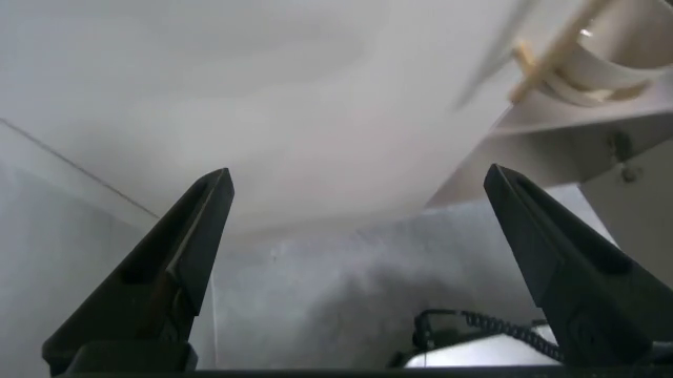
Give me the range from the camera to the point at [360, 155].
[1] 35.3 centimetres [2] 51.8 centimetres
[1] 35.3 centimetres
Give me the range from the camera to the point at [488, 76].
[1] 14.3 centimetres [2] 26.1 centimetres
[2] 26.1 centimetres
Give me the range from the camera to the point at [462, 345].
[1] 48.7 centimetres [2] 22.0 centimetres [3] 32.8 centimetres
[1] 48.7 centimetres
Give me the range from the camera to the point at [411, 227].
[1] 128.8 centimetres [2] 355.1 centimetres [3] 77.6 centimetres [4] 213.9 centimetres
[3] 77.6 centimetres
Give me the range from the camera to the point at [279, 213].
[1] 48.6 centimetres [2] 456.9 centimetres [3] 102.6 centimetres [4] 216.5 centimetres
[1] 48.6 centimetres
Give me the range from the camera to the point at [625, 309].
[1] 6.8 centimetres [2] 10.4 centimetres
[1] 6.8 centimetres
